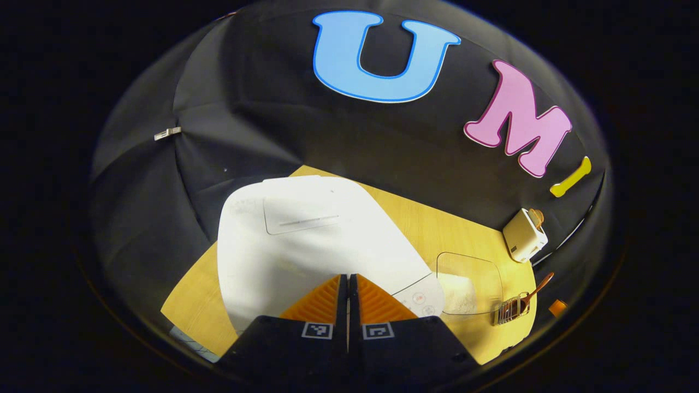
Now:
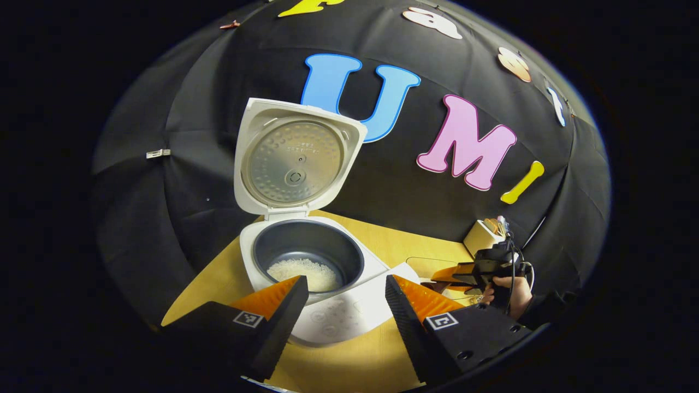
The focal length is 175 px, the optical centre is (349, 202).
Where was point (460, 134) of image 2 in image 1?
[516, 106]
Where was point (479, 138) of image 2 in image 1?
[537, 115]
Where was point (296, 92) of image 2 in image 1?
[307, 52]
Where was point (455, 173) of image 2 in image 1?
[509, 151]
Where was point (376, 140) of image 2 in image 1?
[414, 99]
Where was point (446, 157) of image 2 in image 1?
[500, 130]
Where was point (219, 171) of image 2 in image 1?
[235, 140]
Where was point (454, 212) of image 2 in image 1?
[499, 195]
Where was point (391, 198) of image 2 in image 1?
[430, 171]
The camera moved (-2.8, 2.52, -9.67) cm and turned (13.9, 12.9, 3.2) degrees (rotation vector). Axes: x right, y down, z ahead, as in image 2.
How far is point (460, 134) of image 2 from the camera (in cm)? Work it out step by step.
Same point in image 1: (516, 106)
Lens distortion: too large to triangulate
Estimated depth ≈ 44.1 cm
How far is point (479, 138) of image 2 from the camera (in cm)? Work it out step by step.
Same point in image 1: (537, 115)
Lens distortion: too large to triangulate
Estimated depth ≈ 43.5 cm
